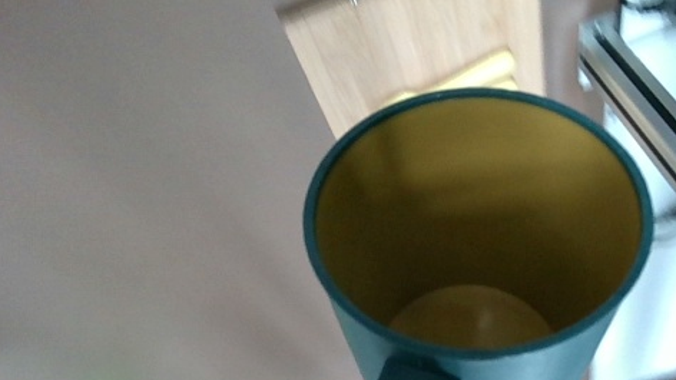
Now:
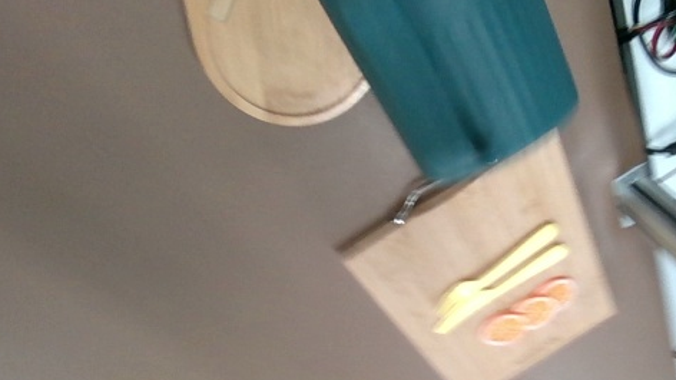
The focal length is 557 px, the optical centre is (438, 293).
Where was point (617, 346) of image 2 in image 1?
hidden
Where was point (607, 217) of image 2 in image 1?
[567, 66]
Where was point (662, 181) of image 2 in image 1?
[630, 43]
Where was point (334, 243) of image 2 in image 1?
[278, 4]
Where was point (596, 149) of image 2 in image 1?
out of view
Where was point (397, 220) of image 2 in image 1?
out of view
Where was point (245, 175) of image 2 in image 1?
out of view
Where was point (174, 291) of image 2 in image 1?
[81, 4]
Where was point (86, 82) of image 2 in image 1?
out of view
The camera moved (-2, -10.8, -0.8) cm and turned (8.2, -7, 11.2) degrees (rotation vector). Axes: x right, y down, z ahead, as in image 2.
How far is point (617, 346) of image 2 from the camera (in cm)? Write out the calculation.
Match in image 1: hidden, so can't triangulate
Estimated depth ≈ 85.2 cm
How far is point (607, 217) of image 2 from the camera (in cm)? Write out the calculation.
Match in image 1: (567, 66)
Lens distortion: small
With the camera's turn undone = (567, 66) rotated by (-8.2, 7, -11.2) degrees = (594, 122)
Disparity in y = 122 - 217 = -95 px
Pixels from centre = 122 - 293 = -171 px
Depth = (focal length · move down - pixels from centre · move ahead) / disparity = (557 · (-10.8) - (-171) · (-0.8)) / (-95) = (-6015.6 - 136.8) / (-95) = -6152.4 / (-95) = 64.8 cm
